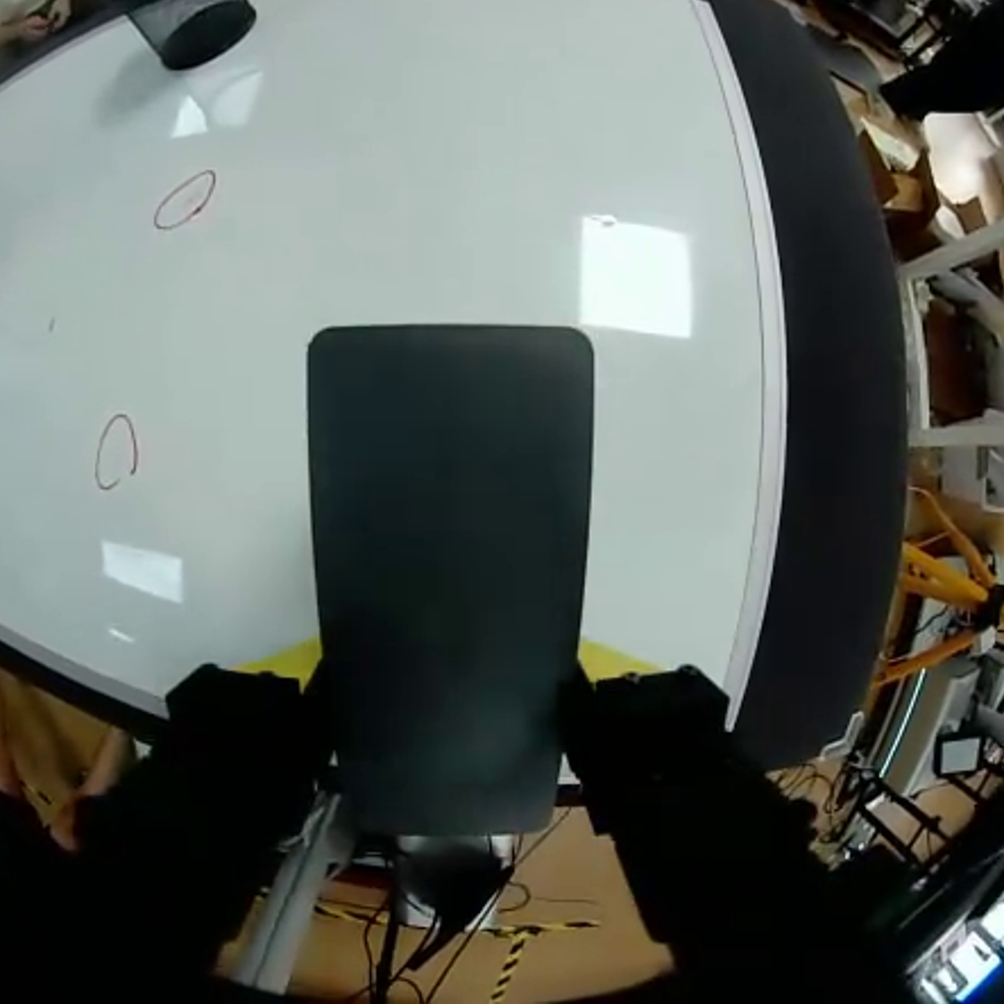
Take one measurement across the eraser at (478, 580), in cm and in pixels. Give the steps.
Physical span ≈ 5.0 cm
Edge pixels: (316, 580), (583, 580)
Apparent span = 583 - 316 = 267 px
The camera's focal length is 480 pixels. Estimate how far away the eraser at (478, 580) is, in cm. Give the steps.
Distance from the camera = focal length × physical span / apparent span = 480 × 5.0 / 267 = 9.0 cm
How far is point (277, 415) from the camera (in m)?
0.226
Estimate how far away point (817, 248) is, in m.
0.206
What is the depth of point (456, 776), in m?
0.088
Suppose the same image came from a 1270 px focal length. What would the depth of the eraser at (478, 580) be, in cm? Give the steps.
Distance from the camera = focal length × physical span / apparent span = 1270 × 5.0 / 267 = 23.8 cm
